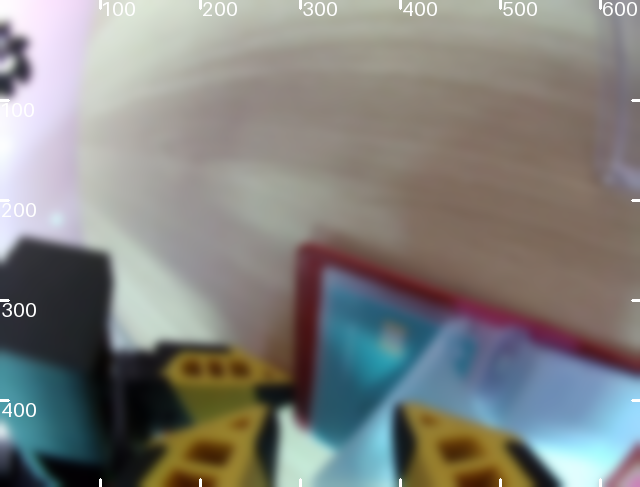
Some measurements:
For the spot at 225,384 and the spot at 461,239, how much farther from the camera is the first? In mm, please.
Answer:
41 millimetres.
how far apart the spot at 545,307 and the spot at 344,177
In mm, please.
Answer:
77 millimetres.
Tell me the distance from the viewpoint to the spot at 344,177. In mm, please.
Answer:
112 millimetres.
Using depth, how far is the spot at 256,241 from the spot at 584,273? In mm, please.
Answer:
128 millimetres.
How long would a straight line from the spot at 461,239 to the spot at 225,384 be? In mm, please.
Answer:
112 millimetres.
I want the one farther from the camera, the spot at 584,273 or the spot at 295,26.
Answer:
The spot at 295,26.
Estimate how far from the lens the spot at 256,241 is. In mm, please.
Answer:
148 millimetres.
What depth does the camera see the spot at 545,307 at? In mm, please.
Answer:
81 millimetres.
